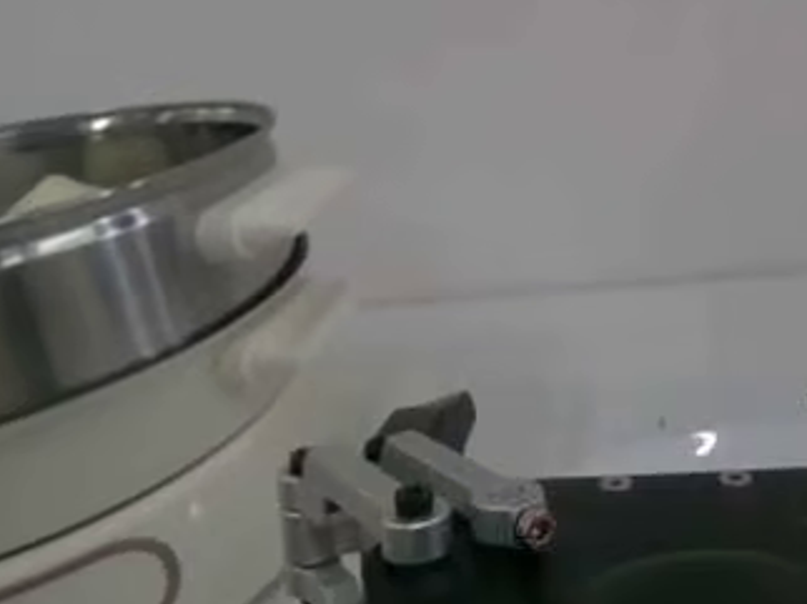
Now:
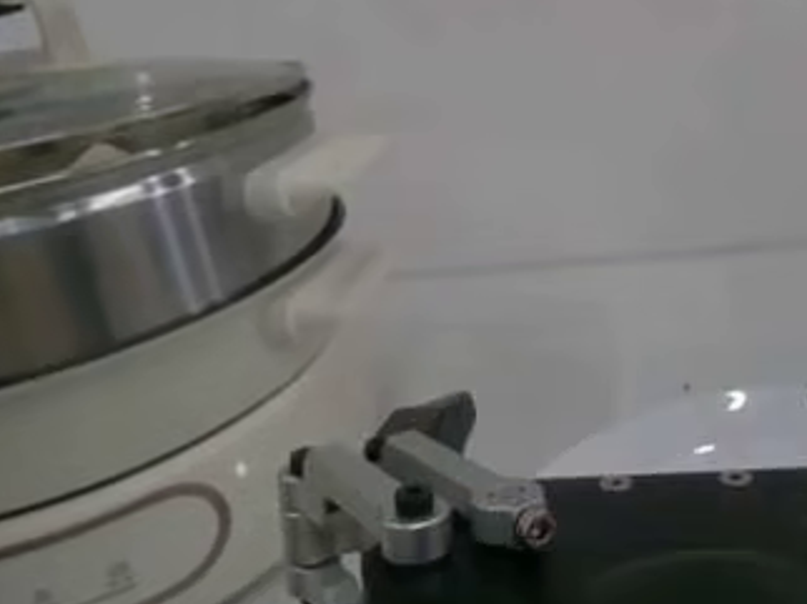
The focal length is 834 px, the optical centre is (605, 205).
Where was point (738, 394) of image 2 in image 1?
[709, 435]
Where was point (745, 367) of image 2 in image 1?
[723, 400]
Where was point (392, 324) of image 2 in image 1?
[363, 357]
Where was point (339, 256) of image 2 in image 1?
[302, 293]
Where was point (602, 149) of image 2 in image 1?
[579, 178]
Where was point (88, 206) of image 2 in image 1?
[35, 251]
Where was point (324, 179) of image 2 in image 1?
[284, 216]
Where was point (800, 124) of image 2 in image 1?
[780, 153]
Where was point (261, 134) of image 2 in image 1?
[219, 172]
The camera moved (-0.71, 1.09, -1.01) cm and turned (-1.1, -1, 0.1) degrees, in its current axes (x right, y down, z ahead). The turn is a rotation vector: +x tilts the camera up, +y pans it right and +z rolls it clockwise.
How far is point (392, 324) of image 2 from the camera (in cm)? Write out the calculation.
Match in image 1: (363, 357)
Lens distortion: small
Without the rotation = (363, 357) rotated by (1.1, 1, -0.1) degrees = (380, 340)
Parallax in y = 340 - 324 = 16 px
Pixels from centre = 340 - 205 = 135 px
Depth = (focal length * move down - pixels from centre * move ahead) / parallax = (834 * 1.09 - 135 * (-1.01)) / 16 = (909.06 - (-136.35)) / 16 = 1045.41 / 16 = 65.3 cm
